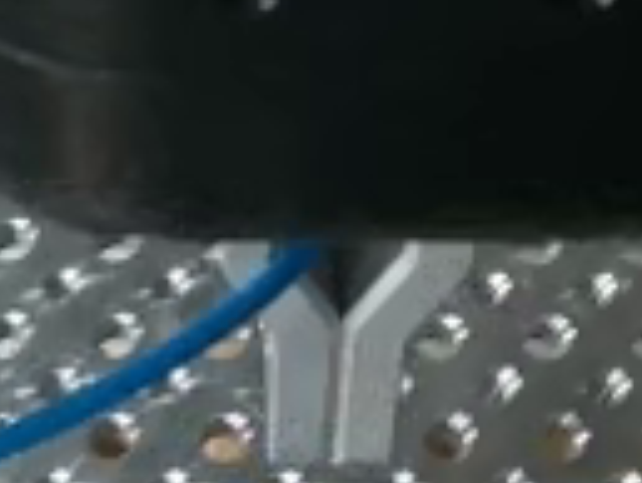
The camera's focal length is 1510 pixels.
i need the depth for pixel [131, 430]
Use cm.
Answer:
About 26.4 cm from the camera.
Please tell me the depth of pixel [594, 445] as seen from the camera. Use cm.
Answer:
Roughly 27.2 cm from the viewpoint.
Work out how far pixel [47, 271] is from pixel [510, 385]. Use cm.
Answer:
About 8.8 cm.
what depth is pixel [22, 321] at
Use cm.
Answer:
It's roughly 27.4 cm from the lens.
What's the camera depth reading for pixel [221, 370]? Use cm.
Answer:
Its depth is about 27.1 cm.
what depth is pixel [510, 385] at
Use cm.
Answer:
Roughly 27.8 cm.
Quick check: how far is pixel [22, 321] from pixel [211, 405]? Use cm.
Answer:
Around 3.9 cm, point to point.
